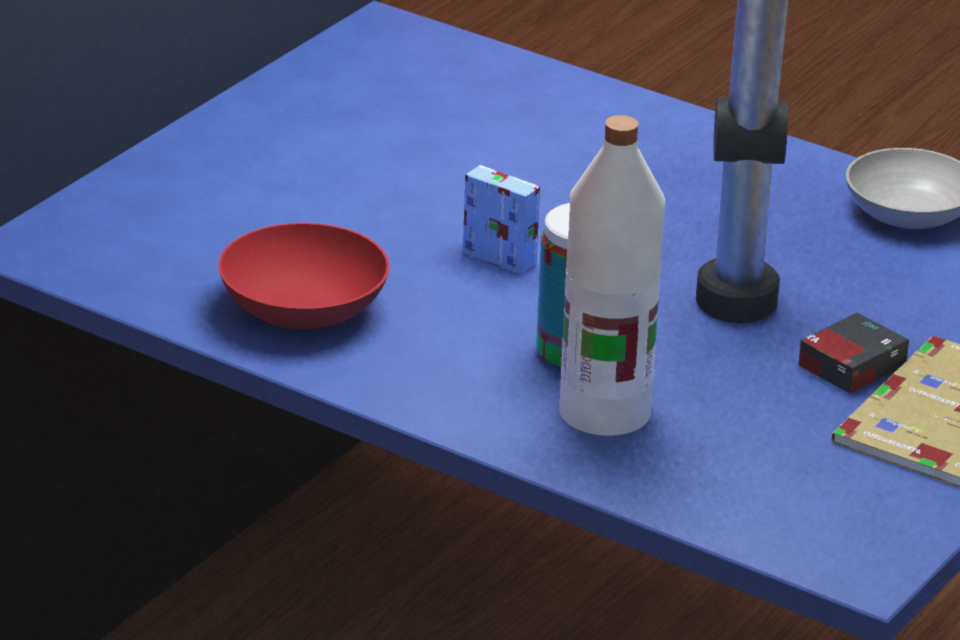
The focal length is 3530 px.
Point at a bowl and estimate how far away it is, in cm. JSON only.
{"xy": [906, 187], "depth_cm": 376.8}
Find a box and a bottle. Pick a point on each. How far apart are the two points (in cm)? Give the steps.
Box: at (501, 219), depth ≈ 358.2 cm
Bottle: at (612, 288), depth ≈ 326.3 cm
Difference in the image plane ≈ 12.4 cm
Depth difference = 358.2 - 326.3 = 31.9 cm
Distance = sqrt(difference in the image plane^2 + depth difference^2) = sqrt(12.4^2 + 31.9^2) = 34.2 cm
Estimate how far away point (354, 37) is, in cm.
405.0
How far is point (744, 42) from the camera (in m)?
3.367
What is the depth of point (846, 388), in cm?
342.3
